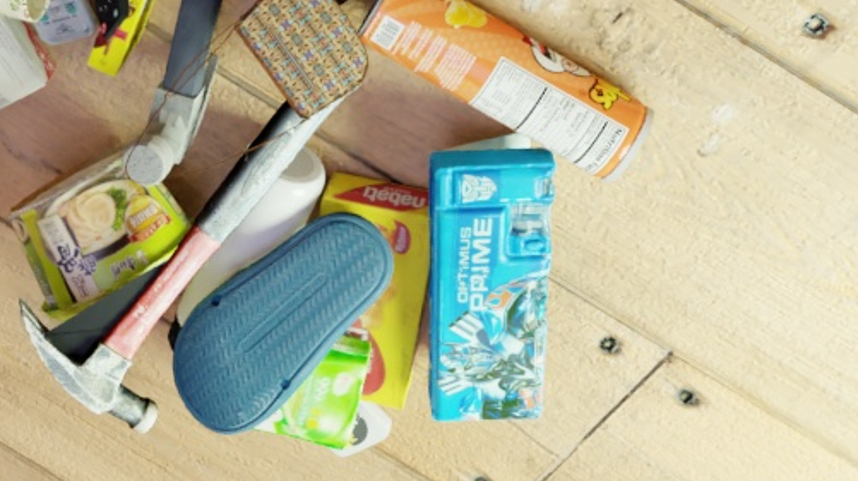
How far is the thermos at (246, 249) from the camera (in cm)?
129.2
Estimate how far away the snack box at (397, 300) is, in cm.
128.3
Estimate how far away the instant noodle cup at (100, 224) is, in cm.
126.9
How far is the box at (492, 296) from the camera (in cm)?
122.3
